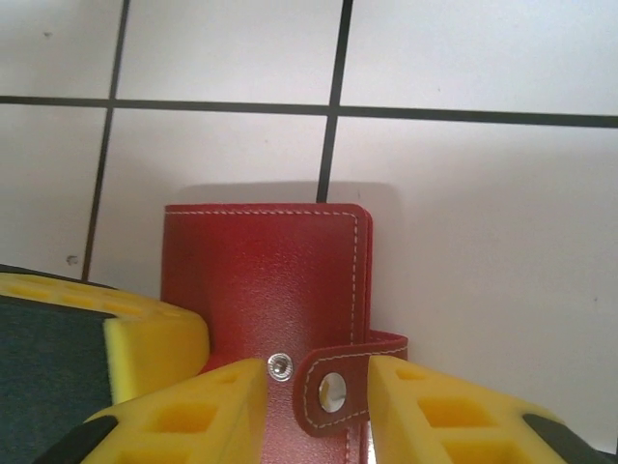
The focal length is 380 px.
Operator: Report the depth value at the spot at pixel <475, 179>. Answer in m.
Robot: ~0.125m.
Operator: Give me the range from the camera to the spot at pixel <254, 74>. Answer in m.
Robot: ~0.148m.
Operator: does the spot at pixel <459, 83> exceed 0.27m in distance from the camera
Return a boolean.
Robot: False
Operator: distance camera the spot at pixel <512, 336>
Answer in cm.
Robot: ~11.9cm.
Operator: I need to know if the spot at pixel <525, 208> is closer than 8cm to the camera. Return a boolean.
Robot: False
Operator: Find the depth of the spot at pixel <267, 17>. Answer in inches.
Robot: ~5.8in.
